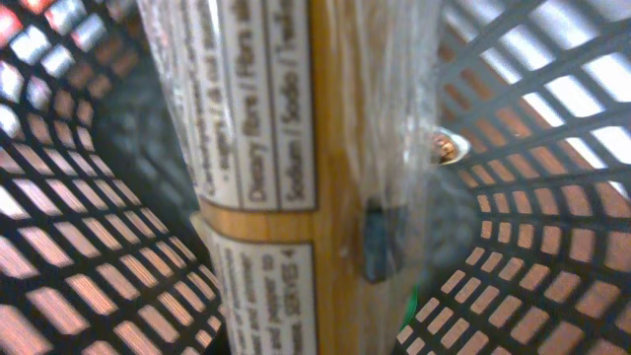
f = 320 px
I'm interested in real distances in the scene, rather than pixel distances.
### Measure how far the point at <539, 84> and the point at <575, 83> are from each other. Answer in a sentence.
The 3D distance between the point at <539, 84> and the point at <575, 83> comes to 18 mm.

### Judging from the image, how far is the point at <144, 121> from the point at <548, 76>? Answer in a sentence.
distance from the point at <144, 121> to the point at <548, 76> is roughly 332 mm

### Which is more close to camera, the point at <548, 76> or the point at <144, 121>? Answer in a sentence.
Of the point at <548, 76> and the point at <144, 121>, nearest the camera position is the point at <548, 76>.

